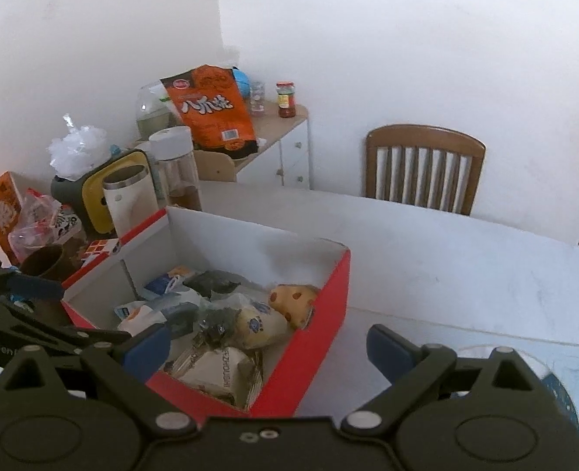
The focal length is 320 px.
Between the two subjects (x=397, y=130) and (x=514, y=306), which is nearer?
(x=514, y=306)

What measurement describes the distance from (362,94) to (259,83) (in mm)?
407

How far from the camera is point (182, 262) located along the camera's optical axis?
1.607ft

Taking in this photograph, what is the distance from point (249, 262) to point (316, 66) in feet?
3.15

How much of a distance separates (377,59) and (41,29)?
103.6 centimetres

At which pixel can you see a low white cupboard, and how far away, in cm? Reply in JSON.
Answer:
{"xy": [281, 150], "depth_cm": 101.8}

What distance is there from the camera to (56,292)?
0.22 m

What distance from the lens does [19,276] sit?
184 millimetres

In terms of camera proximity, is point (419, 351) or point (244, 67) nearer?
point (419, 351)

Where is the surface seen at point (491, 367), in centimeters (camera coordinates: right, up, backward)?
(5.8, -3.6, -7.3)

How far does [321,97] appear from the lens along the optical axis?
3.798ft

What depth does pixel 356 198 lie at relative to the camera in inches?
25.81

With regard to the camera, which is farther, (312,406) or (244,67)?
(244,67)

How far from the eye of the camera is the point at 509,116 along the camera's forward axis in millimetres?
918

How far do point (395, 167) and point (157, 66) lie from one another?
2.905 ft

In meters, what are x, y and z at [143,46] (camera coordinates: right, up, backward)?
(-0.422, 0.569, -0.771)

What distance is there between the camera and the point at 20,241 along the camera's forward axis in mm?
394

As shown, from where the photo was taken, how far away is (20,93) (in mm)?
466
